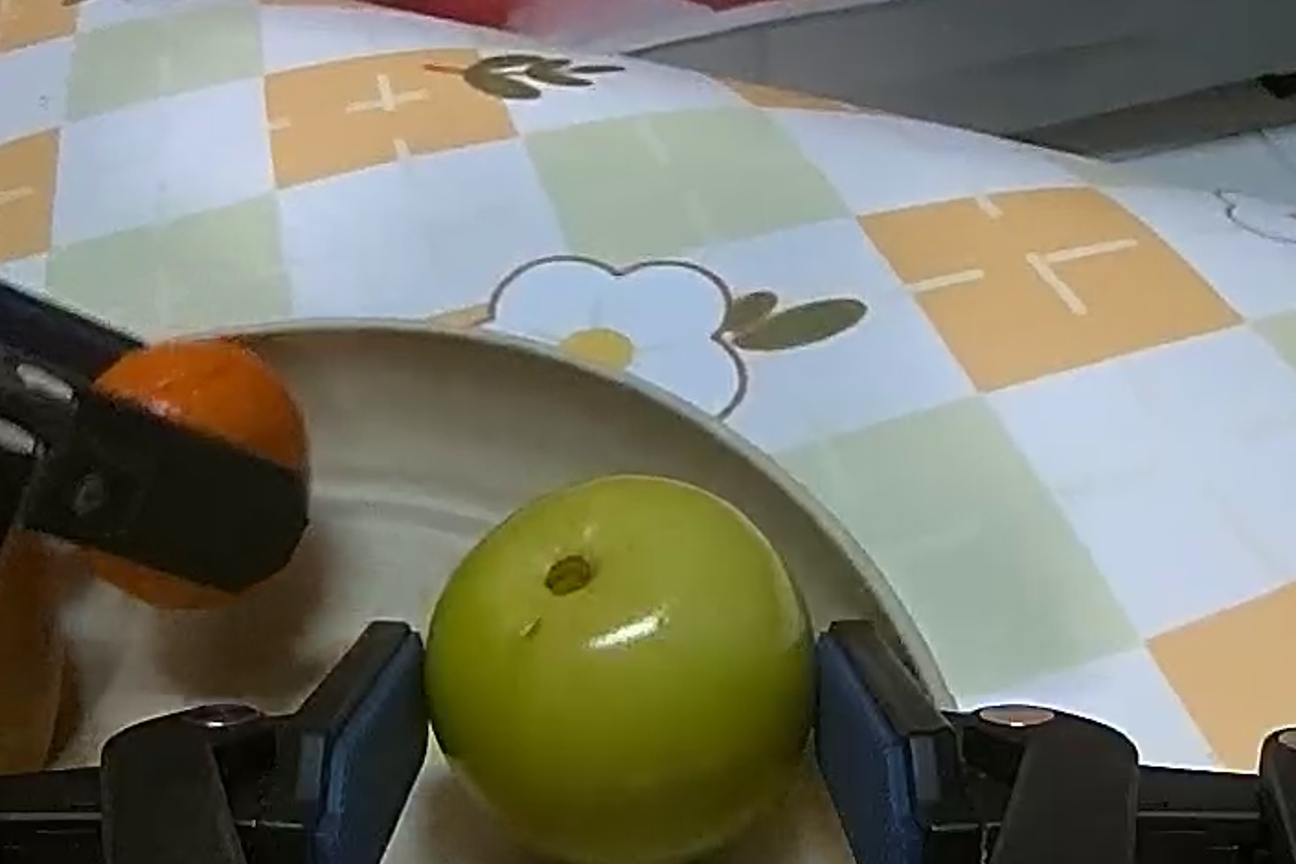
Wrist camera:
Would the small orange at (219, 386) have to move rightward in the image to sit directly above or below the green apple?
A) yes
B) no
A) yes
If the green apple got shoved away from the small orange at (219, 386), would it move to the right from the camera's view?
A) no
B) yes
B) yes
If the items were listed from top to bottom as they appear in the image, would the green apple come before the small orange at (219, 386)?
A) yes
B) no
B) no
